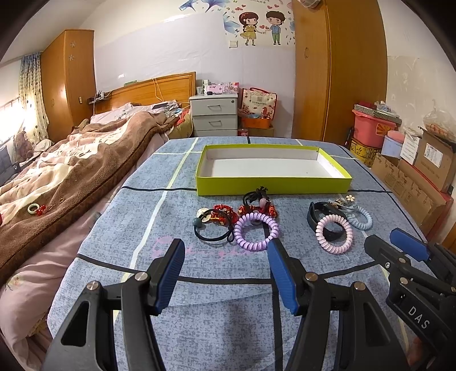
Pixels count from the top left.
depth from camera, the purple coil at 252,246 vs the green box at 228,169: closer
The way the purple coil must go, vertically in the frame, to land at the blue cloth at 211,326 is down.
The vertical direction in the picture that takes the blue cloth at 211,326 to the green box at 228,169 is up.
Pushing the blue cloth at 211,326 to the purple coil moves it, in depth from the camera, farther
